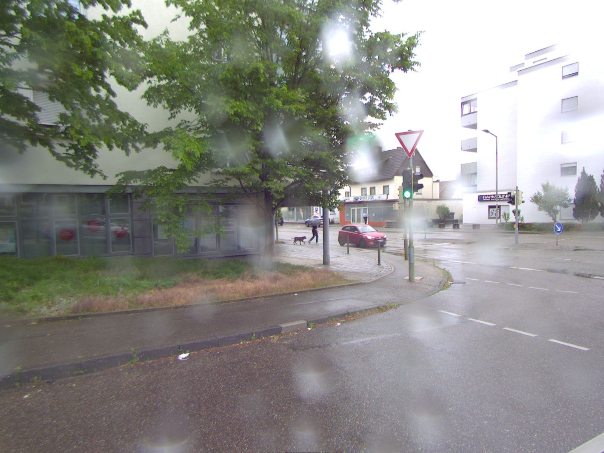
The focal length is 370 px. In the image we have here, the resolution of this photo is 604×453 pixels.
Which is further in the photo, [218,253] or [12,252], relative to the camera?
[218,253]

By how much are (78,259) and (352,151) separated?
722 cm

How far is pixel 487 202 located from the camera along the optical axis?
38.9 m

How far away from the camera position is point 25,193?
10130mm

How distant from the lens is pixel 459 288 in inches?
377

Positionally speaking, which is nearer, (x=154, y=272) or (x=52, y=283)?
(x=52, y=283)

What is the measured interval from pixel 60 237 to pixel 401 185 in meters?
9.70

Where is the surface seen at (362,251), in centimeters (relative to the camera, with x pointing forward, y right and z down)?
(1943, 321, 126)

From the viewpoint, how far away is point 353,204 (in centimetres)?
5443

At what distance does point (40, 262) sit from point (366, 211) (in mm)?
42847

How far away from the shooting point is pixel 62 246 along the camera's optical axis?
10634 mm

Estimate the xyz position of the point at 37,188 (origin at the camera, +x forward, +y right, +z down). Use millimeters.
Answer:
(9979, -6996, -977)

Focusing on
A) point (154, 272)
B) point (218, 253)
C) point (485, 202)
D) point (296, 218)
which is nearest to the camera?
point (154, 272)

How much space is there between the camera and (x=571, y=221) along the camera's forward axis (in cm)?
2905

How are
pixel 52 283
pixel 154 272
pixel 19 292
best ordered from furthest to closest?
pixel 154 272 → pixel 52 283 → pixel 19 292

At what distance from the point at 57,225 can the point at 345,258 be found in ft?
34.8

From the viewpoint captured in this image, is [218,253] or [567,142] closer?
[218,253]

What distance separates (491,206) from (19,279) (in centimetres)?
4063

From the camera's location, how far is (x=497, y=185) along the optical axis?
4055cm

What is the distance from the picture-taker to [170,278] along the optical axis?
7249 millimetres

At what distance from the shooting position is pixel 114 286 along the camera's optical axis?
6.60 m

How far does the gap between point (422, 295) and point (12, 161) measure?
35.3 feet

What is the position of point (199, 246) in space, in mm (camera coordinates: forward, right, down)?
(12532, -3442, 640)
